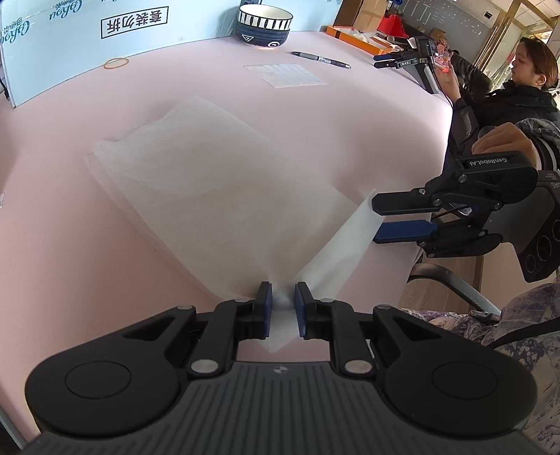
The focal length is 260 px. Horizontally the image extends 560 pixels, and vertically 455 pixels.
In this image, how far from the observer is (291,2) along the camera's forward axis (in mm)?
514

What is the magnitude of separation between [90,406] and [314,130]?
1.033ft

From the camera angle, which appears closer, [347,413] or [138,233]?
[347,413]

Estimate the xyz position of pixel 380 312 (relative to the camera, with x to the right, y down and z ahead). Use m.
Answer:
(0.038, 0.032, 0.092)

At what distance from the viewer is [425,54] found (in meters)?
0.52

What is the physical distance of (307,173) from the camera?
0.811 ft

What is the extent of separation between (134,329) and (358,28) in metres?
1.37

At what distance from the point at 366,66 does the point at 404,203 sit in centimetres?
57.0

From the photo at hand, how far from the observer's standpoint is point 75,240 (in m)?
0.15

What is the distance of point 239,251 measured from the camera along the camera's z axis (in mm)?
182

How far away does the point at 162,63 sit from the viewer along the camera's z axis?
0.33 meters

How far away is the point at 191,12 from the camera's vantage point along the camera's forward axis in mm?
351

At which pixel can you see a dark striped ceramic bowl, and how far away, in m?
[264, 21], 0.383 m

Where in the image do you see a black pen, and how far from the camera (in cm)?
[320, 59], 47.3 cm

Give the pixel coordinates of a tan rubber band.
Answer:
(117, 62)

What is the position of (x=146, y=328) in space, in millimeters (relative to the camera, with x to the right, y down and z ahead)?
(-45, 33, 75)

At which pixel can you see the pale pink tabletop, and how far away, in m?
(62, 245), 0.143 m

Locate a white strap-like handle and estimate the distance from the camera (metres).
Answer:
[342, 245], 0.194 metres

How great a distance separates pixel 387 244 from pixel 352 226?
0.05 metres

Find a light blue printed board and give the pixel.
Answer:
(70, 39)

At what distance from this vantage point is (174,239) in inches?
6.84

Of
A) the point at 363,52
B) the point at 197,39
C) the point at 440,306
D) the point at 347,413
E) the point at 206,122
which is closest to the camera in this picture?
the point at 347,413
